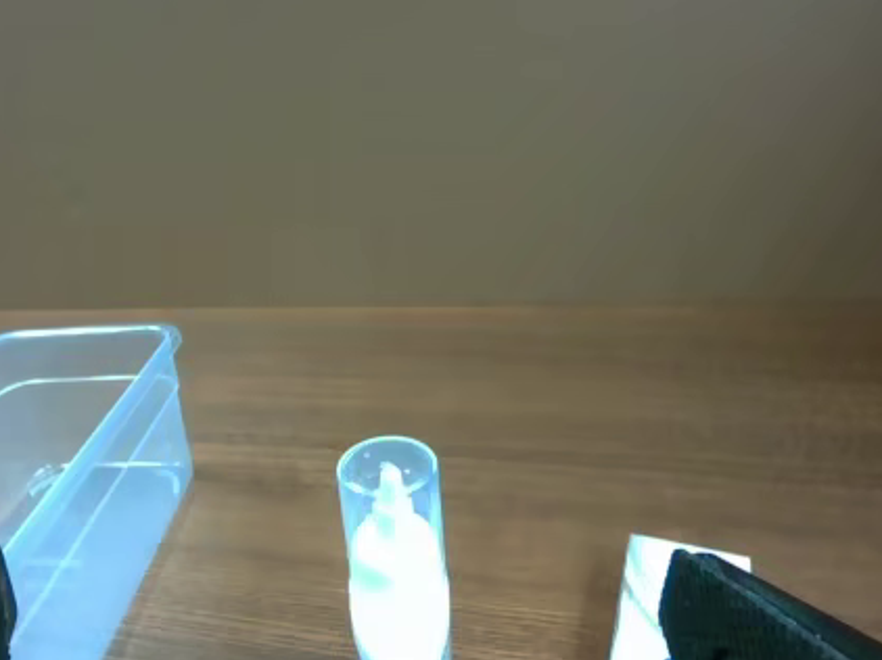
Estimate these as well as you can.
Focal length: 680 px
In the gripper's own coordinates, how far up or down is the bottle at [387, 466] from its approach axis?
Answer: It's 0.044 metres down in the gripper's frame.
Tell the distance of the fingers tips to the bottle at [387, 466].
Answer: It measures 0.100 metres.
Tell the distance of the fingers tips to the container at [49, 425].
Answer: It measures 0.387 metres.
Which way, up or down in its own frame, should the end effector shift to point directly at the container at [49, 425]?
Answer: It's down in the gripper's frame.
